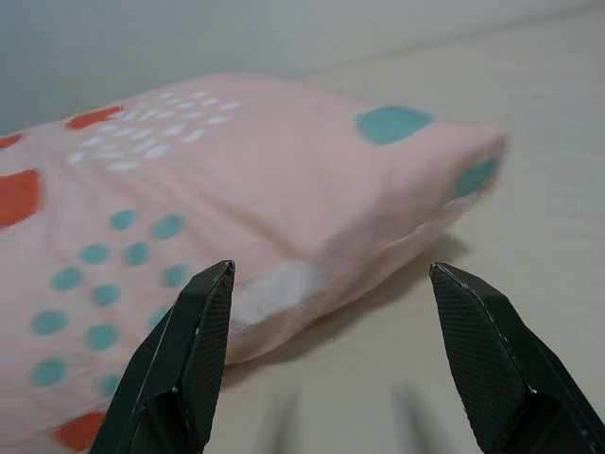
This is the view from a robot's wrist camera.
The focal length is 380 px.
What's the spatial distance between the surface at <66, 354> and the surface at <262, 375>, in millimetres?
117
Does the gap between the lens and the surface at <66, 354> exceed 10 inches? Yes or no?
No
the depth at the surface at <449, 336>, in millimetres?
101
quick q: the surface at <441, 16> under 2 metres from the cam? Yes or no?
Yes
